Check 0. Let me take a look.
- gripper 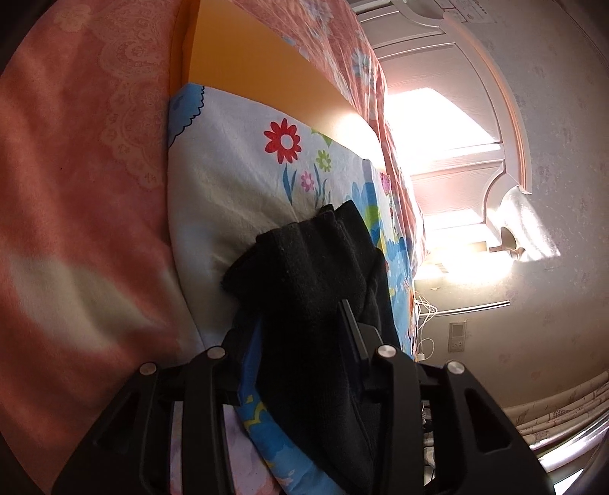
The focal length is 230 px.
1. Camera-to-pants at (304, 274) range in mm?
around 125 millimetres
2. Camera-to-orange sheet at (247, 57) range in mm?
around 131 millimetres
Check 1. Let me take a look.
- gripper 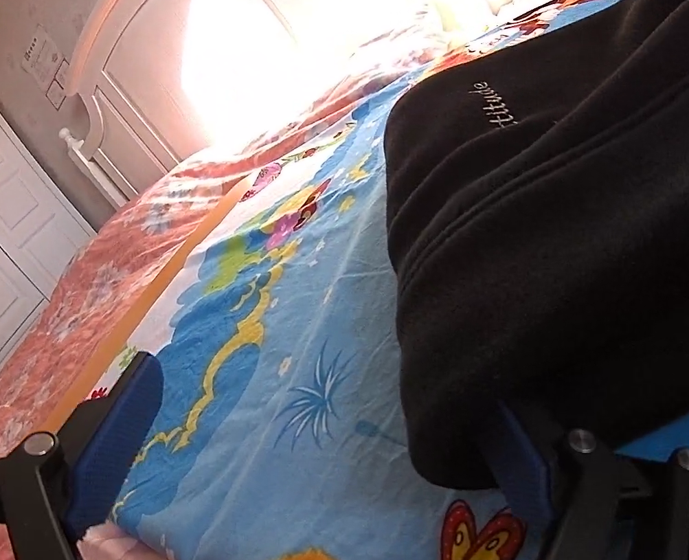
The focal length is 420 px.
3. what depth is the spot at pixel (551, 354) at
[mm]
around 88 millimetres
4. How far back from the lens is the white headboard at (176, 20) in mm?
around 949 millimetres
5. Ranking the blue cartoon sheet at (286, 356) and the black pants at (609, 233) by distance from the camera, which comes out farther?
the blue cartoon sheet
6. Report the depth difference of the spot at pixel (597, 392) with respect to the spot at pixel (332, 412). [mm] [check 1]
around -89 millimetres
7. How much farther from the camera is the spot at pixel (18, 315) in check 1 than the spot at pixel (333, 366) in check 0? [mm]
1408 millimetres
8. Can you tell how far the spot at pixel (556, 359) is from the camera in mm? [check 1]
around 89 millimetres
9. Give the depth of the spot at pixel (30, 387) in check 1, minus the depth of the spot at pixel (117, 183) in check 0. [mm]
643 millimetres
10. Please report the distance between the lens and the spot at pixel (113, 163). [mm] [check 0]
around 75 millimetres
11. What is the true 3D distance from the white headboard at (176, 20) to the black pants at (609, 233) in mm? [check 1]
around 1230 millimetres
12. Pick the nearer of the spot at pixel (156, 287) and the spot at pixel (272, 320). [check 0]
the spot at pixel (156, 287)
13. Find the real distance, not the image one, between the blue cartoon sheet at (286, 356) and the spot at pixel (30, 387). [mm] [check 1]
around 827 millimetres
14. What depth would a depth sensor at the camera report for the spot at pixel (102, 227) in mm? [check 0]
around 70 millimetres
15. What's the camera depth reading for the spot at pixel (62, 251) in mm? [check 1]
around 1755 millimetres
